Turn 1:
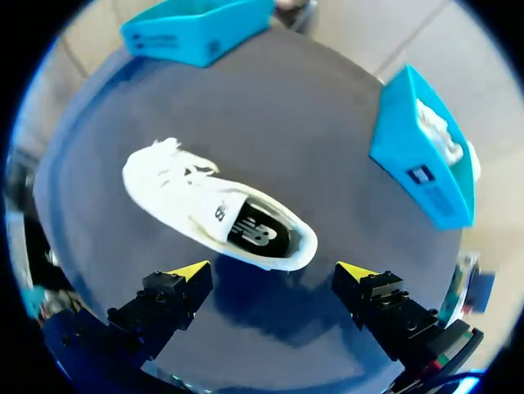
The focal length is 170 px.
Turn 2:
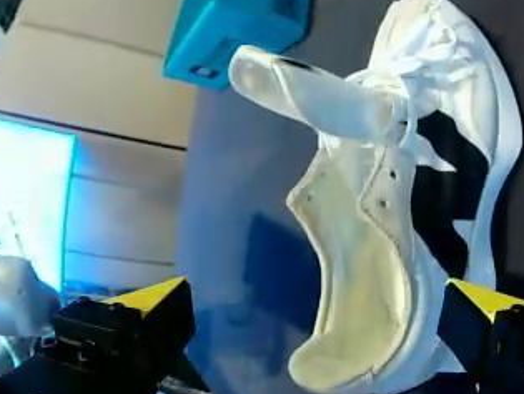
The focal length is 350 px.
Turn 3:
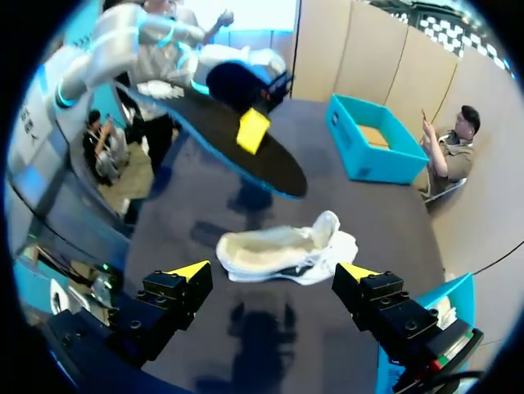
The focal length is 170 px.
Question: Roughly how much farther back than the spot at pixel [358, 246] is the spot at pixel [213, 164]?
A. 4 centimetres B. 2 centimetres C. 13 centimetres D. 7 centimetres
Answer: C. 13 centimetres

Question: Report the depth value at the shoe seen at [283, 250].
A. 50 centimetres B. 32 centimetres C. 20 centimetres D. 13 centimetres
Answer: B. 32 centimetres

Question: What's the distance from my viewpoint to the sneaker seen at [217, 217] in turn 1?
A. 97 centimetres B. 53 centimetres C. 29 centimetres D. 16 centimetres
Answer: D. 16 centimetres

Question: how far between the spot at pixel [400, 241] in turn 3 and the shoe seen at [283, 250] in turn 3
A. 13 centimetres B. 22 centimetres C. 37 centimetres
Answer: C. 37 centimetres

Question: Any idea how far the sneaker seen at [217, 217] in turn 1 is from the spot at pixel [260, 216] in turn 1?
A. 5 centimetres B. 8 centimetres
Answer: B. 8 centimetres

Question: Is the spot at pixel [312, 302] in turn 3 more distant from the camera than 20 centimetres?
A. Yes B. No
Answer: A. Yes

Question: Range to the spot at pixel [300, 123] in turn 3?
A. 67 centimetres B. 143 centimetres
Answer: A. 67 centimetres

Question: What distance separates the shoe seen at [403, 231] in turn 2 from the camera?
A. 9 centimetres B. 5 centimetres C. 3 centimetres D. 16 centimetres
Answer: D. 16 centimetres

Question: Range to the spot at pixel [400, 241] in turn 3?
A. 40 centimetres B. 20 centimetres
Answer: A. 40 centimetres

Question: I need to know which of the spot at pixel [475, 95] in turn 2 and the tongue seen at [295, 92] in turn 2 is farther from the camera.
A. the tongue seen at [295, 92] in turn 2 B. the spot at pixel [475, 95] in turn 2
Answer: B. the spot at pixel [475, 95] in turn 2

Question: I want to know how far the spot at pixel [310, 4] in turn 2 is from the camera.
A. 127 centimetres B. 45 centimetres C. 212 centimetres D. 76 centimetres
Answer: B. 45 centimetres

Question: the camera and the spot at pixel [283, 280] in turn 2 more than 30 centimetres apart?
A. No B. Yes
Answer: B. Yes

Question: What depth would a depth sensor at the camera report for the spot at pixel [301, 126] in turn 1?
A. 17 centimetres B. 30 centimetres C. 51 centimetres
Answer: B. 30 centimetres

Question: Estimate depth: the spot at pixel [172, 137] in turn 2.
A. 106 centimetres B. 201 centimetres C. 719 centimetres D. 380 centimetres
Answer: B. 201 centimetres

